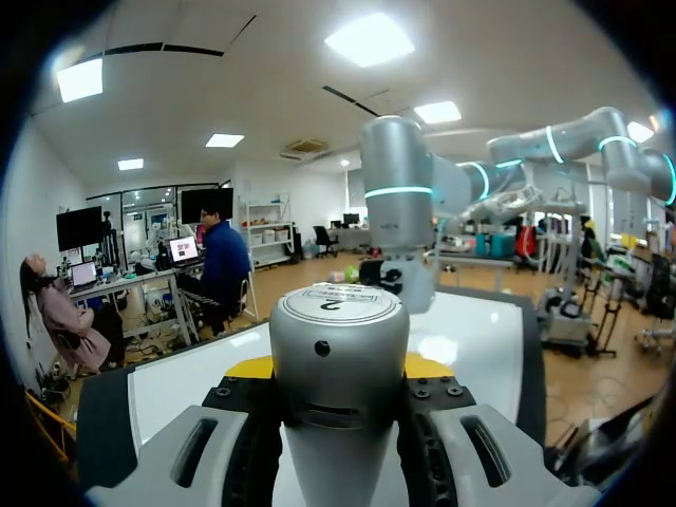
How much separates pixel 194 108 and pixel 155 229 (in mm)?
1661

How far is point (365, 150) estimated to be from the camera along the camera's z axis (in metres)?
0.28

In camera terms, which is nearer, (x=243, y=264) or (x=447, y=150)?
(x=243, y=264)

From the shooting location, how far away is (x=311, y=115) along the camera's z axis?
9.150 ft

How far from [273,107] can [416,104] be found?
196.0 cm

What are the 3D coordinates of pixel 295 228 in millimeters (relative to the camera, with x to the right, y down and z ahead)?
(-1210, -825, 5482)

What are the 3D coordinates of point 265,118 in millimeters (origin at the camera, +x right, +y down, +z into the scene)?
(-1157, -2123, 2687)

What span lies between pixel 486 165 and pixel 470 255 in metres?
1.33

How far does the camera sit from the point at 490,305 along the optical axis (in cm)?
57.7

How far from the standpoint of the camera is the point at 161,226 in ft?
7.15

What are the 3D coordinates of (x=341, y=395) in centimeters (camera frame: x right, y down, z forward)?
(-0.1, 4.5, 6.6)

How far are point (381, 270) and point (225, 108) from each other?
3.16 metres

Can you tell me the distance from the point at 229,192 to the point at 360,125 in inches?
95.84

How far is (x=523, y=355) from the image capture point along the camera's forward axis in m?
0.32

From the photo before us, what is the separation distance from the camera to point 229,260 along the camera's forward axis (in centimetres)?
148.4

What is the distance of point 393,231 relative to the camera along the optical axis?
0.28m

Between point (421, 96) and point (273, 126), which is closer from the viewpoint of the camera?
point (421, 96)

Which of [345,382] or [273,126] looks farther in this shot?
[273,126]

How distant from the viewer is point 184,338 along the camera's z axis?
160.2 centimetres

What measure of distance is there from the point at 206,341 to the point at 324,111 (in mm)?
3256

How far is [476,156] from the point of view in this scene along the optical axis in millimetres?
3909

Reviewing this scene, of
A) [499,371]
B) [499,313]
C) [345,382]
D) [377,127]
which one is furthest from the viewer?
[499,313]

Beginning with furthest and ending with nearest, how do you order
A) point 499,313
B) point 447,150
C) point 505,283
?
point 447,150 → point 505,283 → point 499,313
